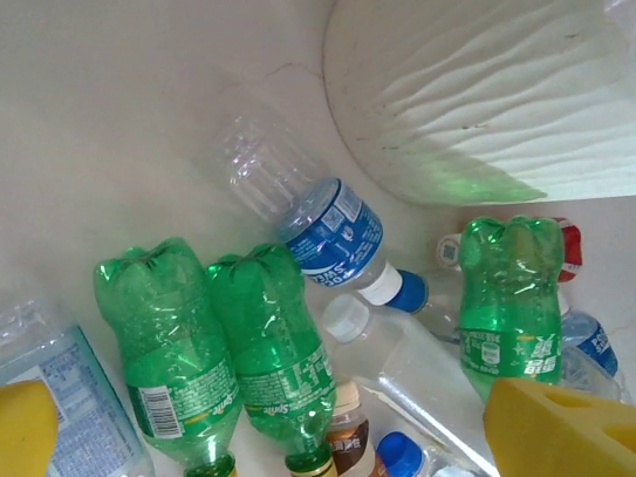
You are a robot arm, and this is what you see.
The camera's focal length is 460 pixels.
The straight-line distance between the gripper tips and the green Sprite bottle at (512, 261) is 25 cm.
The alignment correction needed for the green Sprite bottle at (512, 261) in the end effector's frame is 16 cm right and 7 cm down.
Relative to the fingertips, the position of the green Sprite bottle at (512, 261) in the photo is higher.
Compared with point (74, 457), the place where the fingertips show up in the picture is higher.
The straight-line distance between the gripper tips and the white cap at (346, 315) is 23 cm.
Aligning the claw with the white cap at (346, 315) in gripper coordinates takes 5 cm right and 12 cm down.
